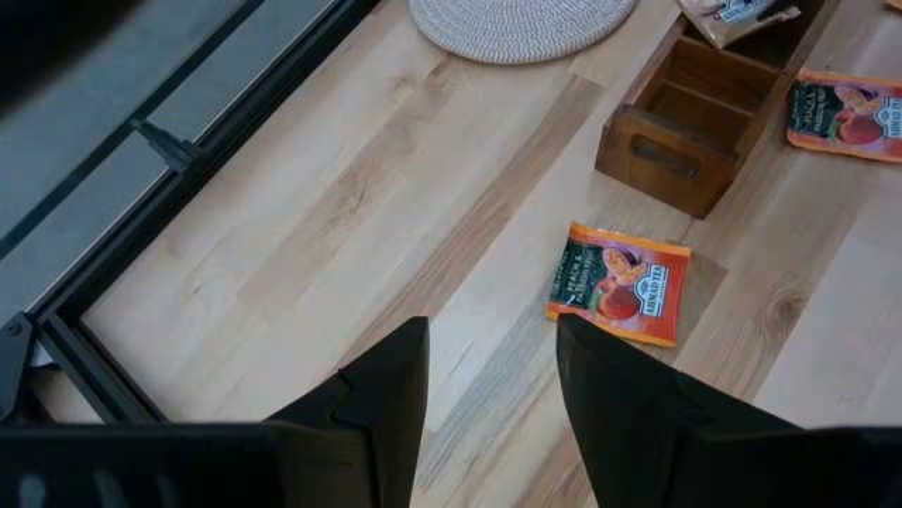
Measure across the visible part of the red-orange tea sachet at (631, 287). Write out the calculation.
Actual size ≈ 7.3 cm
Endpoints: (557, 271), (680, 298)
Size in the image = √((680 - 557)² + (298 - 271)²) = 126 px
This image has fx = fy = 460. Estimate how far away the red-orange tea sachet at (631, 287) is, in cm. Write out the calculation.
Depth = focal length × actual size / size in the image = 460 × 7.3 / 126 = 26.7 cm
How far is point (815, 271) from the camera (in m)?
0.267
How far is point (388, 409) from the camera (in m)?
0.068
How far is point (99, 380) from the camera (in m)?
0.294
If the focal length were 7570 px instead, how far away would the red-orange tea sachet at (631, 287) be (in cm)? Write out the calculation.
Depth = focal length × actual size / size in the image = 7570 × 7.3 / 126 = 438.6 cm
